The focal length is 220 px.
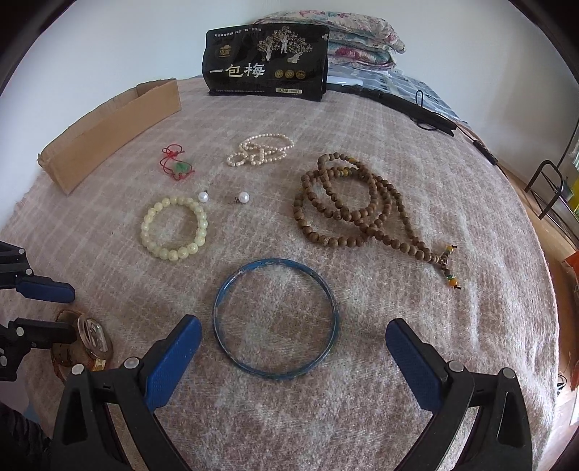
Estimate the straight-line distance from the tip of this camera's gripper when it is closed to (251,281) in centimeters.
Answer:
3.1

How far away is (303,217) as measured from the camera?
0.155 metres

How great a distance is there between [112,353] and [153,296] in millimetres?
50

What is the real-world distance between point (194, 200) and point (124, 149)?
0.207 metres

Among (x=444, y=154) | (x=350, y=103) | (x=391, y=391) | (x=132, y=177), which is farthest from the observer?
(x=350, y=103)

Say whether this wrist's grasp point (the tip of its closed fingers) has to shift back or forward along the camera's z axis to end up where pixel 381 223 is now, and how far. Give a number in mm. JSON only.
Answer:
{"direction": "forward", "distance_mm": 27}

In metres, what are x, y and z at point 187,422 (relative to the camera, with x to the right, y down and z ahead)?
(-0.055, 0.090, 0.081)

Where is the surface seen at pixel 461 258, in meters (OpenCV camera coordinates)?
(0.141, 0.005, 0.145)

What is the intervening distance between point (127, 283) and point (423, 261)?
0.212 m

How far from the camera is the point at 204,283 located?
0.421 feet

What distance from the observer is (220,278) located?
0.431 feet

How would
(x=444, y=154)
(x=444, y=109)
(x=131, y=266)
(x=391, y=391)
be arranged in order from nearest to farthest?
(x=391, y=391) < (x=131, y=266) < (x=444, y=154) < (x=444, y=109)

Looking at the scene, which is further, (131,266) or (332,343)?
(131,266)

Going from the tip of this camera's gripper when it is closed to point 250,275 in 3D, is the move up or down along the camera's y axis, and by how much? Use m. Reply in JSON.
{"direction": "up", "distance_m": 0.022}

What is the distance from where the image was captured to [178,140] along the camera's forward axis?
231 mm

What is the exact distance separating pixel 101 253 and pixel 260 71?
0.380 meters

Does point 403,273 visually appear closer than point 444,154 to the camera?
Yes

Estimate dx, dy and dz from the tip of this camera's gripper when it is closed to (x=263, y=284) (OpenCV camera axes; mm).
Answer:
(-17, -17, 0)

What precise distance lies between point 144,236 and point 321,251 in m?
0.132

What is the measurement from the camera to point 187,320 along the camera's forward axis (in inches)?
3.86

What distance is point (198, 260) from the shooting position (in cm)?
13.7

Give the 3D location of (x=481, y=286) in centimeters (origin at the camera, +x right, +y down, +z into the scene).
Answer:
(15.6, 2.8, 13.1)

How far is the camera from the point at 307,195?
168 millimetres

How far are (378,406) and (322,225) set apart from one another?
123mm

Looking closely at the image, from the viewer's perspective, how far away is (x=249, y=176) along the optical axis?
0.609 ft

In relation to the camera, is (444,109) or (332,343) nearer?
(332,343)

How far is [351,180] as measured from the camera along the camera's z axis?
186mm
